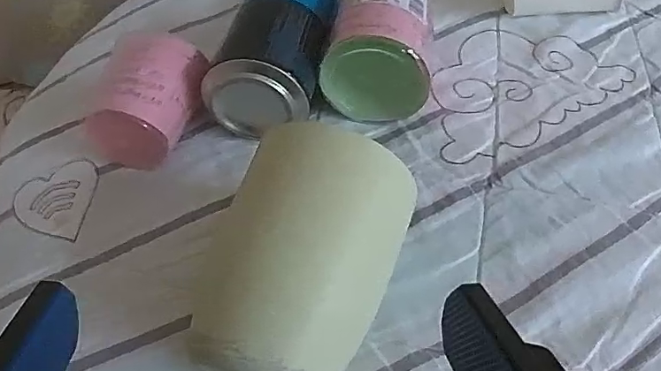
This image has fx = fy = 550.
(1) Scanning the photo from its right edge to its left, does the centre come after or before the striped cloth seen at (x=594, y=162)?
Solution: after
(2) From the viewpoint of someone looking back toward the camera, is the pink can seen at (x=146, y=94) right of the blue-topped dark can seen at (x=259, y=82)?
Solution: yes
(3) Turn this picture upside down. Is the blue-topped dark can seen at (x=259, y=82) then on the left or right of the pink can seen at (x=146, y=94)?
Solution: left
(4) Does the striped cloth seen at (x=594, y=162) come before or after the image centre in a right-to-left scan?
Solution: before
